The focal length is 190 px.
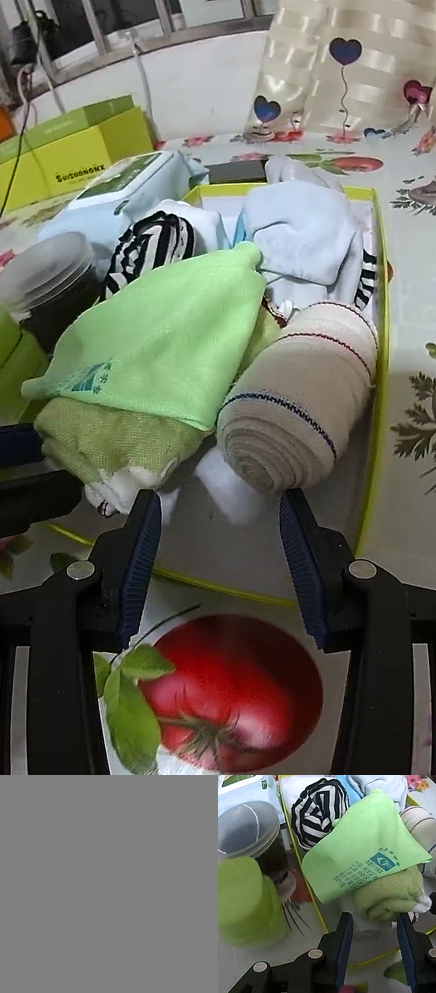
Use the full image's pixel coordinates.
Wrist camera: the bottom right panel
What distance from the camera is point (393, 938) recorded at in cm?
14.4

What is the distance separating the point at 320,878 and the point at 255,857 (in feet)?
0.170

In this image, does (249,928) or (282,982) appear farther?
(249,928)

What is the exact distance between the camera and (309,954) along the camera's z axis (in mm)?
83

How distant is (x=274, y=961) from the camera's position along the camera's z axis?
14.0cm

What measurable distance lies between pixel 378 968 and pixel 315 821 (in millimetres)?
133

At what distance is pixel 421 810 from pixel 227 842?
0.189 m

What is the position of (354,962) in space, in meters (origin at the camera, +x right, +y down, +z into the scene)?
(0.019, 0.062, 0.136)

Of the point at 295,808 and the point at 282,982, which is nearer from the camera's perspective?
the point at 282,982

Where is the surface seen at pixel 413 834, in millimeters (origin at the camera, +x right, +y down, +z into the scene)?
(79, -46, 154)

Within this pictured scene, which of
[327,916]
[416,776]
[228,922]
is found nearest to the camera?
[228,922]

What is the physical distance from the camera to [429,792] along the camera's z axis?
0.250 metres

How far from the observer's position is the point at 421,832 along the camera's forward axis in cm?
14.7

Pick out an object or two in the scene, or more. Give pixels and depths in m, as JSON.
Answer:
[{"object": "woven green roll", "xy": [389, 895], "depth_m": 0.109}, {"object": "wipes pack", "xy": [246, 777], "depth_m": 0.183}, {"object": "light green cloth", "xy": [368, 838], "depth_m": 0.132}]

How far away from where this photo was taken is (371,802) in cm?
14.4

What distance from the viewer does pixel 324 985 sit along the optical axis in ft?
0.232

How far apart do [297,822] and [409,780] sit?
0.244 m

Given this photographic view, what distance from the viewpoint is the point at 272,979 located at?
0.245 feet
